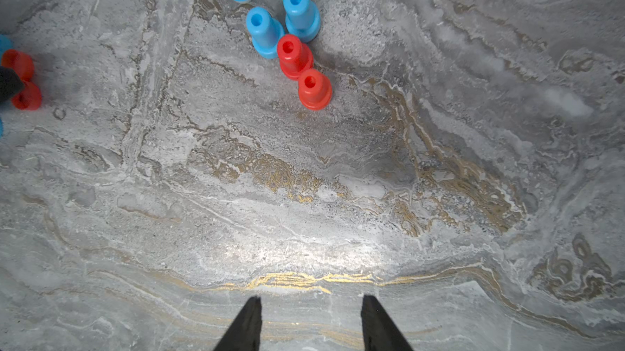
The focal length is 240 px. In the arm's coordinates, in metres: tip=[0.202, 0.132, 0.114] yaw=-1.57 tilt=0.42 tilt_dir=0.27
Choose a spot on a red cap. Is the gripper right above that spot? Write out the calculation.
Red cap: at (294, 54)
Going straight down, the gripper lands at: (330, 232)
Error right in the picture ≈ -0.023 m
Error up in the picture ≈ 0.124 m
Picture right, in the arm's axes = (cos(yaw), sin(yaw)) = (cos(-1.57), sin(-1.57)) = (0.001, -1.000)
Picture up, in the arm's axes = (-sin(yaw), cos(yaw)) = (1.000, 0.001)
Move = error right * picture right + error up * picture up = -0.023 * (0.001, -1.000) + 0.124 * (1.000, 0.001) = (0.124, 0.023) m
Target = tip + move = (0.202, 0.132) + (0.124, 0.023) = (0.326, 0.155) m
Distance to move = sqrt(0.124^2 + 0.023^2) = 0.126 m
Lined up (within 0.02 m)? 0.126 >= 0.02, so no
